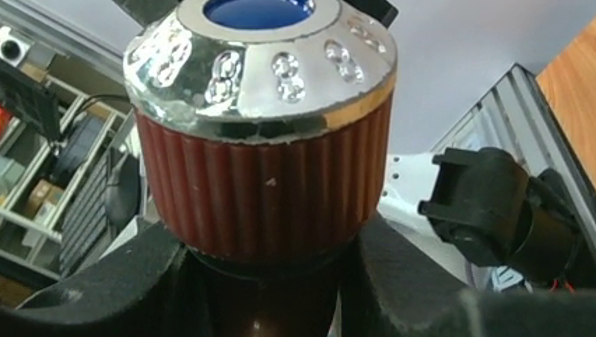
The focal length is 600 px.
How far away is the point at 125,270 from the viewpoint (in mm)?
87

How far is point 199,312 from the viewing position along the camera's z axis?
9.9 centimetres

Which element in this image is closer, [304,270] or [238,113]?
[238,113]

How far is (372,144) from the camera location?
0.260 feet

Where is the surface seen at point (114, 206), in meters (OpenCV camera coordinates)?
(-0.230, 0.046, 0.764)

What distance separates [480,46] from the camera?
765mm

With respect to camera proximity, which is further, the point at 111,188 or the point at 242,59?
the point at 111,188

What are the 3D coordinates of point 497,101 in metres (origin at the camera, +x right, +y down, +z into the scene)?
(0.263, -0.089, 0.786)

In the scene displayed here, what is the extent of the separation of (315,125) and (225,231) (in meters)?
0.02

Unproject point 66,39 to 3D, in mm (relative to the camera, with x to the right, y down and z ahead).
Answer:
(-305, -170, 781)

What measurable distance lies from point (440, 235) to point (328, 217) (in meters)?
0.45

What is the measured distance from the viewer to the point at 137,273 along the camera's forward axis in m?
0.09

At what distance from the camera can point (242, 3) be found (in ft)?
0.28

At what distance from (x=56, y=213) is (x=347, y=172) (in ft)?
14.77

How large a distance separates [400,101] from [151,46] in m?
0.77

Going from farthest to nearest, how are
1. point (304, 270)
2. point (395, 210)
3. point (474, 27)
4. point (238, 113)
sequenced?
1. point (474, 27)
2. point (395, 210)
3. point (304, 270)
4. point (238, 113)

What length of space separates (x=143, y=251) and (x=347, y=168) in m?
0.04

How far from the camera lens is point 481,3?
0.73 m

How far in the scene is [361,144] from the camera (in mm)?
77

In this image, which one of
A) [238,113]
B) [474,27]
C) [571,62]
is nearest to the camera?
[238,113]

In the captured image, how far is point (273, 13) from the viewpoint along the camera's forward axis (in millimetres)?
81

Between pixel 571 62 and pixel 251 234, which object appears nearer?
pixel 251 234

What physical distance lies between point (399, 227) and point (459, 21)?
0.34m
